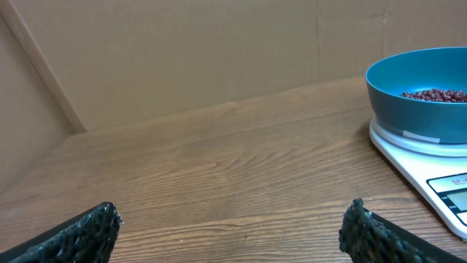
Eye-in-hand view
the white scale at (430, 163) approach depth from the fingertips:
6.1 inches.
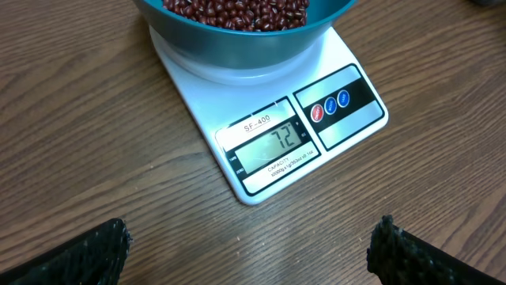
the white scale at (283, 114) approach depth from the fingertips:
4.9 inches.
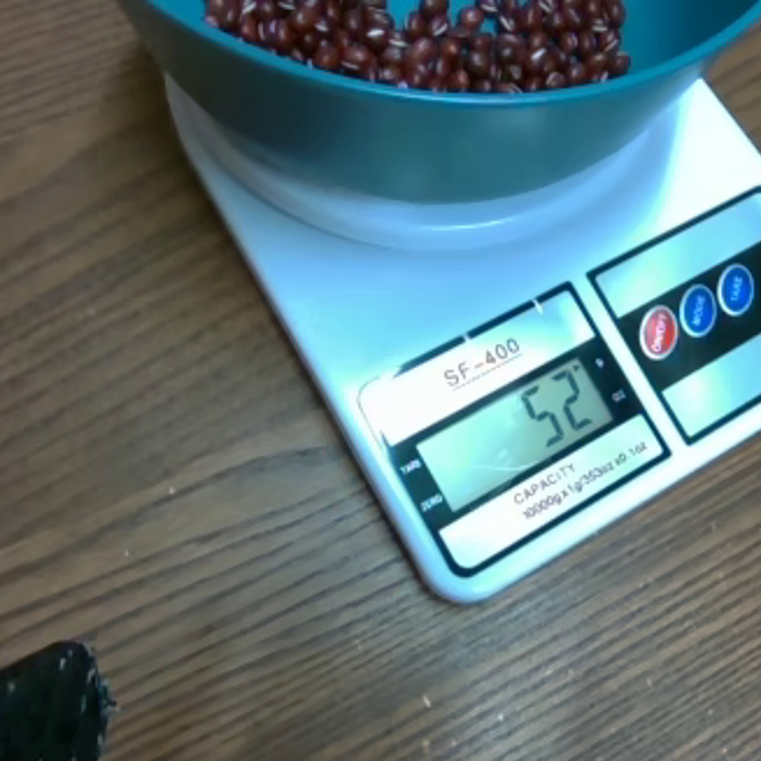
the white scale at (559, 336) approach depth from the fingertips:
4.9 inches.
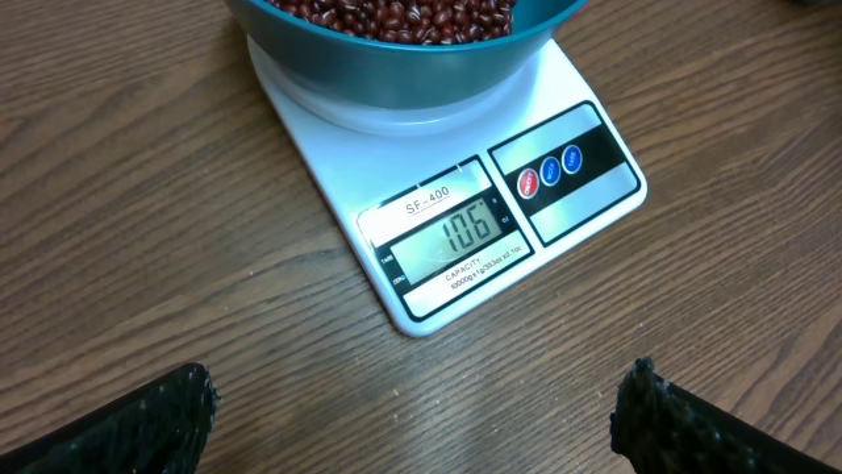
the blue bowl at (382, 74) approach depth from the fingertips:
3.2 inches.
